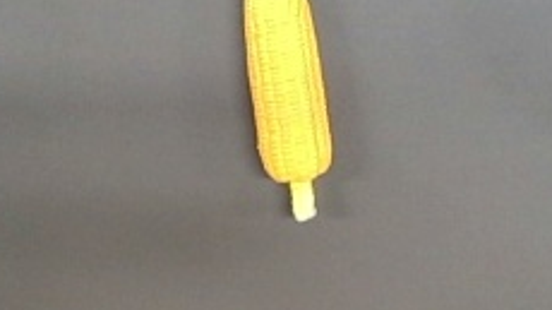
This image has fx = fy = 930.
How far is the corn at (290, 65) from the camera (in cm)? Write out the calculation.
Actual span ≈ 4.8 cm
Edges: (248, 71), (319, 62)
Span in the image = √((319 - 248)² + (71 - 62)²) = 72 px
Distance from the camera = focal length · actual span / span in the image = 930 · 4.8 / 72 = 62.0 cm
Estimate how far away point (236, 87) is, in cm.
66.0
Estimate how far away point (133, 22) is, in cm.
65.6
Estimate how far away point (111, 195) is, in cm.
67.8
